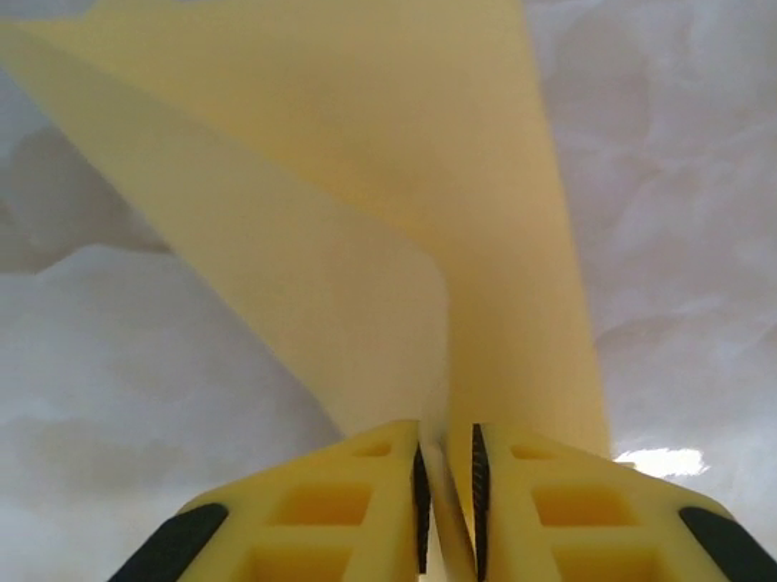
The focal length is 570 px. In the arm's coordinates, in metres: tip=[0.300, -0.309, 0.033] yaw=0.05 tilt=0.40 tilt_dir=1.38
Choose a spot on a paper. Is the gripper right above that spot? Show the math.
Paper: at (367, 87)
Going straight down, the gripper lands at: (443, 408)
Error right in the image ≈ -0.015 m
Error up in the image ≈ 0.063 m
Image right, in the arm's axes = (cos(yaw), sin(yaw)) = (cos(0.05), sin(0.05)) = (0.999, 0.050)
Image up, in the arm's axes = (-sin(yaw), cos(yaw)) = (-0.050, 0.999)
Move = error right × image right + error up × image up = -0.015 × (0.999, 0.050) + 0.063 × (-0.050, 0.999) = (-0.018, 0.062) m
New position = tip + move = (0.300, -0.309) + (-0.018, 0.062) = (0.282, -0.247) m
Length of the move = √((-0.018)² + 0.062²) = 0.065 m
Lined up (within 0.02 m)? 0.065 ≥ 0.02, so no
